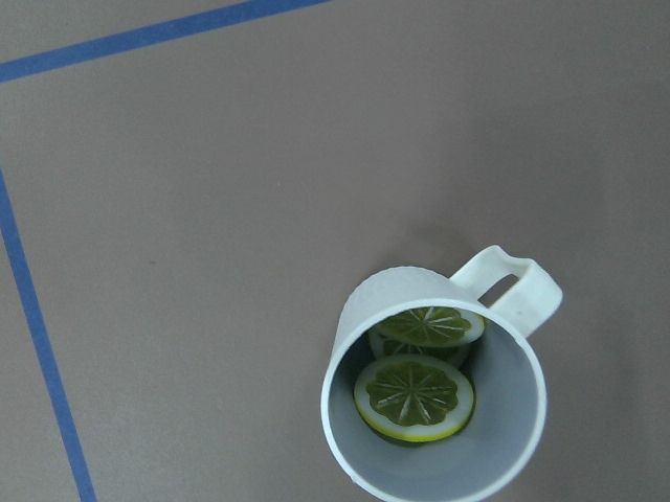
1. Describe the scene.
A white mug with a handle stands on a plain grey-brown surface, with several citrus slices inside it. The slices have green centres, pale rims and some yellow edges. Blue lines run along the top left and left side of the surface.
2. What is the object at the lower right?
A white mug
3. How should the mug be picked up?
By its handle, keeping it upright
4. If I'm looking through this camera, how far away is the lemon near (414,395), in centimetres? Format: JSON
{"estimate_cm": 23.8}
